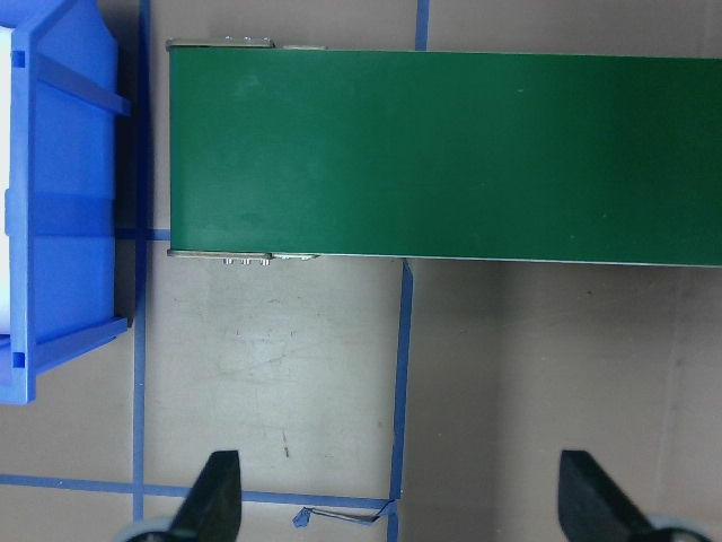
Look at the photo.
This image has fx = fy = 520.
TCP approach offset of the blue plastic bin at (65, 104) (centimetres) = 23.0
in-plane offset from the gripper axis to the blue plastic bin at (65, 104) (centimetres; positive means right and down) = -22.8, -15.3
